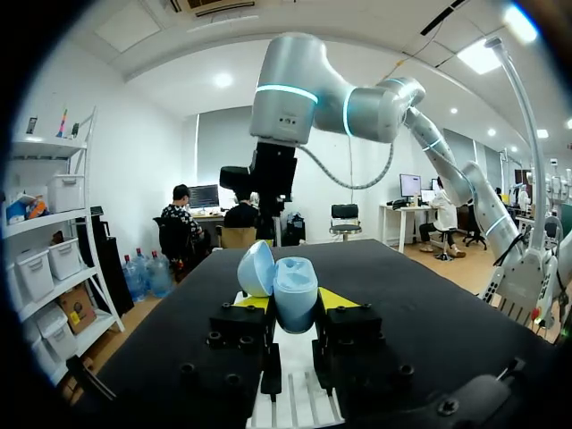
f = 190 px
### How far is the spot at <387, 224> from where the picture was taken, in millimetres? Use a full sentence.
The camera sees the spot at <387, 224> at a depth of 2706 millimetres.

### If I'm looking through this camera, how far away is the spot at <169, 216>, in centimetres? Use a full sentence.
The camera sees the spot at <169, 216> at a depth of 164 centimetres.

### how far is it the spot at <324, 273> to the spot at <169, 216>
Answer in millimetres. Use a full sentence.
The real-world distance between the spot at <324, 273> and the spot at <169, 216> is approximately 1822 millimetres.

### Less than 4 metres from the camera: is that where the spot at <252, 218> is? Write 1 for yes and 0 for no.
1

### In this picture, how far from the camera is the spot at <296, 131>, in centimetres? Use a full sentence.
Seen from the camera, the spot at <296, 131> lies at a depth of 24 centimetres.

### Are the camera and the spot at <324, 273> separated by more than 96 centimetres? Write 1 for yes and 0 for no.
0

